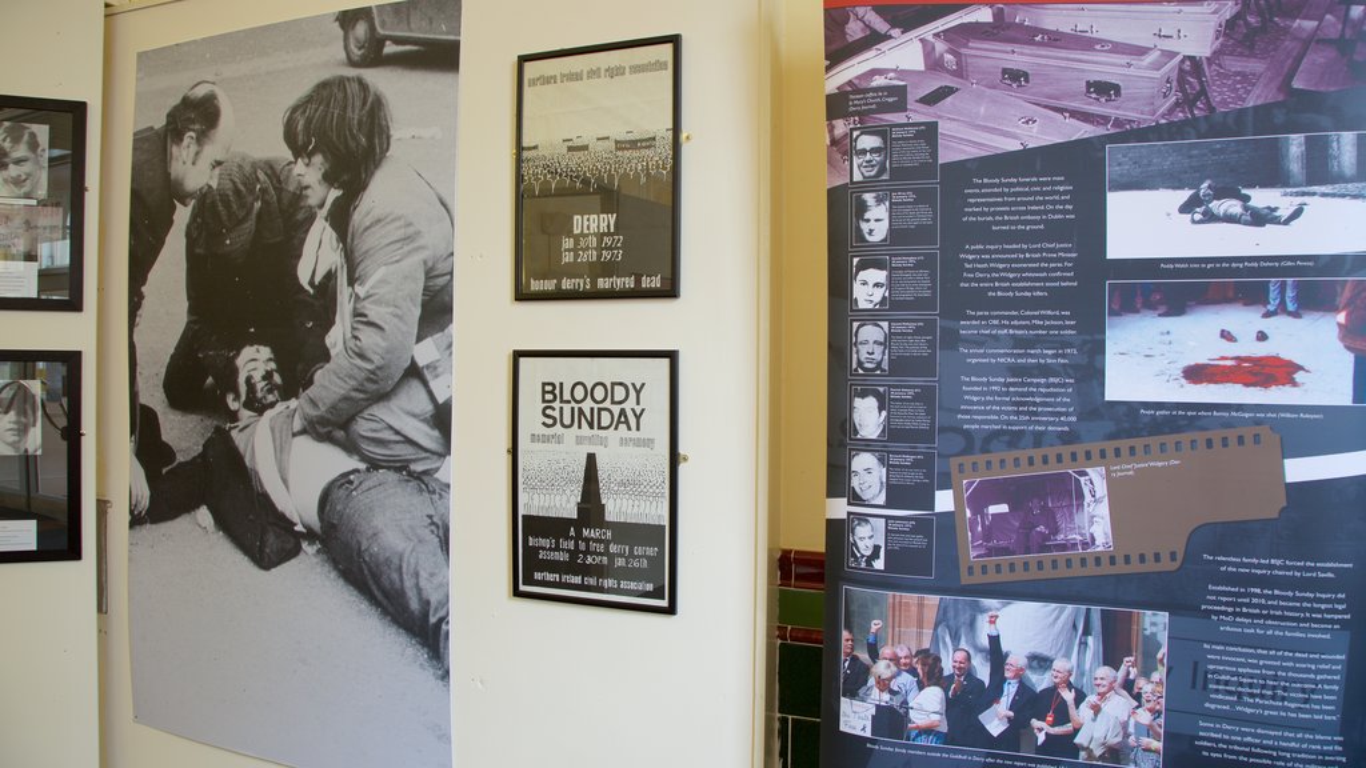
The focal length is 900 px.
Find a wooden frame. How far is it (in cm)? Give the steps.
Location: (594, 478)
Endpoints: (591, 351), (600, 603)
Span in the image = √((600 − 591)² + (603 − 351)²) = 252 px
True span ≈ 46.0 cm
Distance = focal length × true span ÷ span in the image = 900 × 46.0 ÷ 252 = 164.3 cm
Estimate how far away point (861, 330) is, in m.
1.543
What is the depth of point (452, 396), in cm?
174.9
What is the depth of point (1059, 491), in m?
1.451
